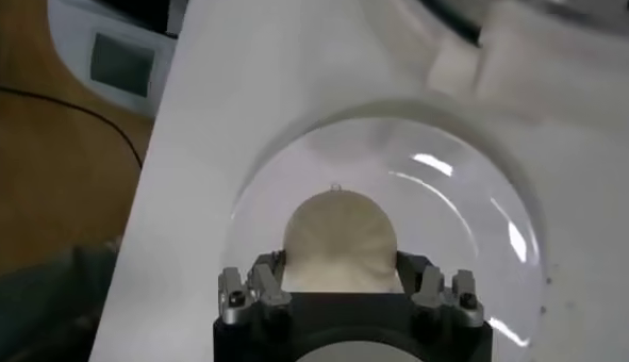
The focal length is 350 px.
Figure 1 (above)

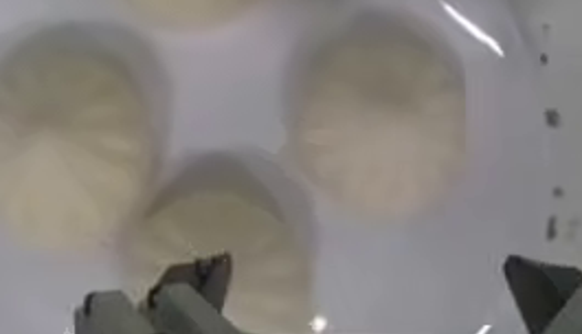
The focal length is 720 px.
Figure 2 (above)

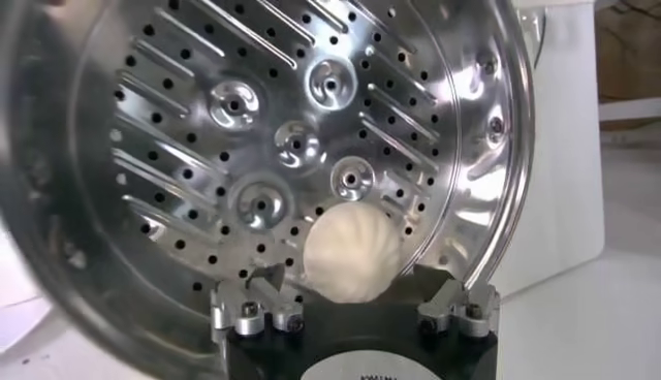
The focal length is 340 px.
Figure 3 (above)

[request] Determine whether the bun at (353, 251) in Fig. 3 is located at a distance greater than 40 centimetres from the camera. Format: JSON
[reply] {"result": false}
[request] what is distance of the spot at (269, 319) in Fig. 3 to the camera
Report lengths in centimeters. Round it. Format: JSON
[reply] {"result_cm": 15}
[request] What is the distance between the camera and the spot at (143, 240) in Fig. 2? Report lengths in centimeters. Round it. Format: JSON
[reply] {"result_cm": 32}
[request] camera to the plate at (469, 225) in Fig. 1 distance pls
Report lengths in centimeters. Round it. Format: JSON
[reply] {"result_cm": 34}
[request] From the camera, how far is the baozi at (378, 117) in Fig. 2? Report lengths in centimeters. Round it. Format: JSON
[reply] {"result_cm": 34}
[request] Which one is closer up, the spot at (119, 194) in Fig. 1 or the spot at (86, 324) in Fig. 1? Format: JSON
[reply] {"result": "spot at (86, 324) in Fig. 1"}
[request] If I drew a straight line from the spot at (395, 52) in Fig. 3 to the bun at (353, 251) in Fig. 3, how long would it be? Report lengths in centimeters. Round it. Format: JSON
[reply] {"result_cm": 16}
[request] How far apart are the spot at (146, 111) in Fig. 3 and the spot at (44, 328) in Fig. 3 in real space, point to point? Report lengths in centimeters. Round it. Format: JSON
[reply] {"result_cm": 27}
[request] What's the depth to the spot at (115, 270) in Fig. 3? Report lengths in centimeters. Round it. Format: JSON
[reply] {"result_cm": 20}
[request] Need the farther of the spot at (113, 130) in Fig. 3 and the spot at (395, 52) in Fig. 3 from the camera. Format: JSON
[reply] {"result": "spot at (395, 52) in Fig. 3"}
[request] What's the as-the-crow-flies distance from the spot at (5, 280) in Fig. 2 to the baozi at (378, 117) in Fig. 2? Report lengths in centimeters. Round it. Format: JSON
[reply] {"result_cm": 18}
